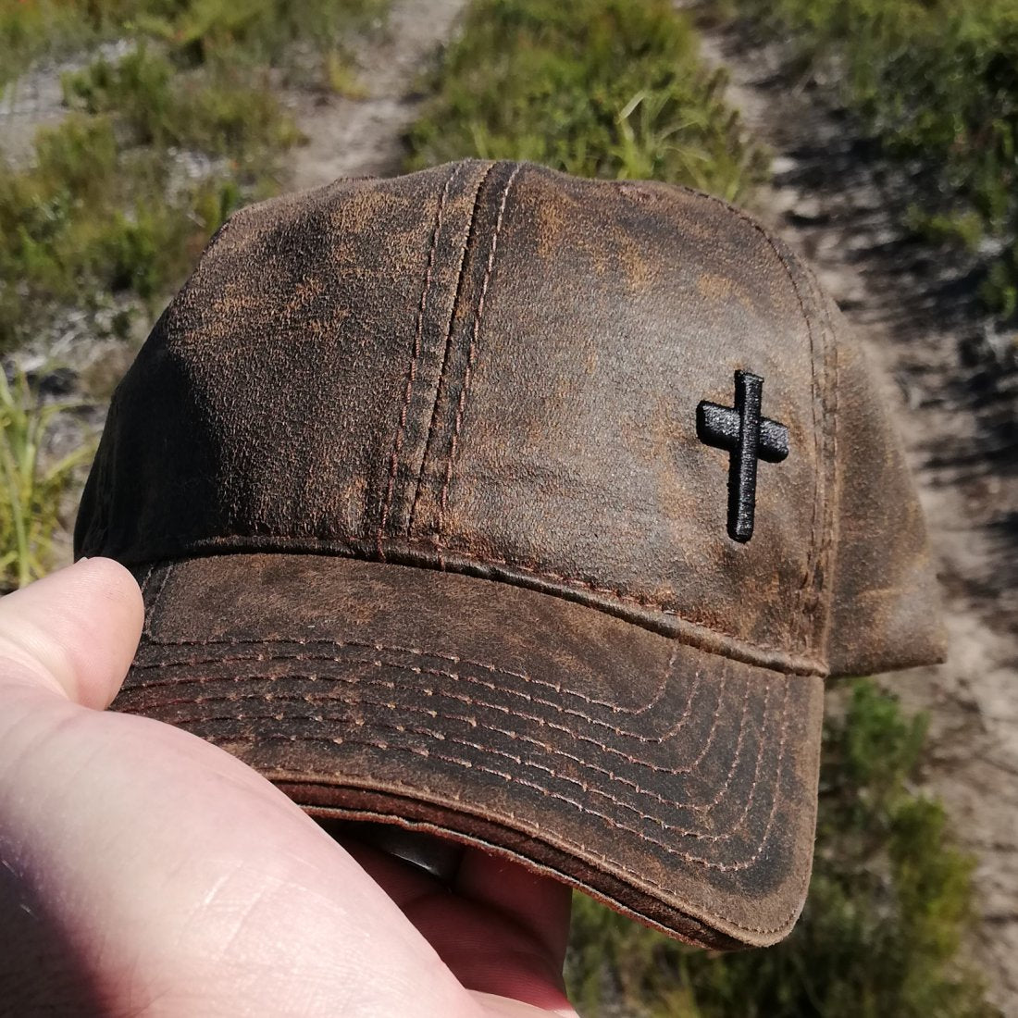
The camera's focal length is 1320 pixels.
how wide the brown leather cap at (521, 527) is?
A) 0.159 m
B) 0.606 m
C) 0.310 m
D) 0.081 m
A
